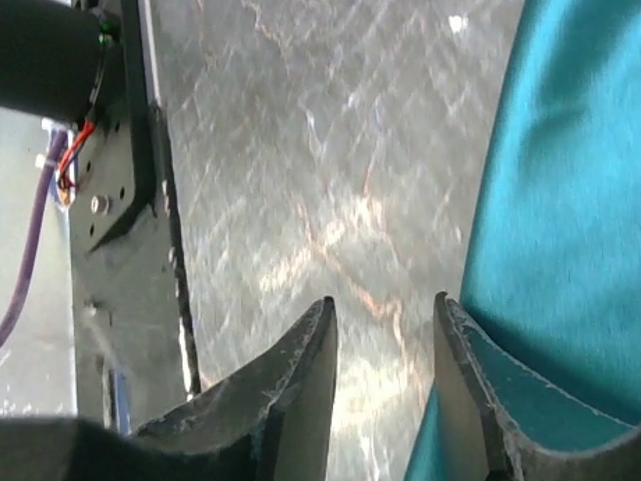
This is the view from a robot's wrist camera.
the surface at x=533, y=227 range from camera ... 13 centimeters.
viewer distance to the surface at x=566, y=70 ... 13 centimeters.
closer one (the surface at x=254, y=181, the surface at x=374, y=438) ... The surface at x=374, y=438.
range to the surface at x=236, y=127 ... 25 centimeters.
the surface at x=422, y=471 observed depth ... 15 centimeters.
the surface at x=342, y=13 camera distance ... 20 centimeters.
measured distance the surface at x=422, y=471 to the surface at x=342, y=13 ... 15 centimeters.
